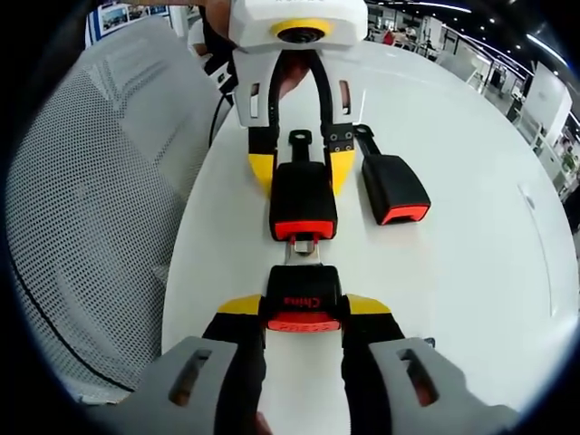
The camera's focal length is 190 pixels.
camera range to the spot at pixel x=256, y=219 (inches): 6.8
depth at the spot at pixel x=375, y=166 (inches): 6.6
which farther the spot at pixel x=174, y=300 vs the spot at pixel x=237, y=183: spot at pixel x=237, y=183
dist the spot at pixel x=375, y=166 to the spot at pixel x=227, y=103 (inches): 11.4
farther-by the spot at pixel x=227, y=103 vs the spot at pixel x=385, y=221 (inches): 5.6
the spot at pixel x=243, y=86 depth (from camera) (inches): 4.3
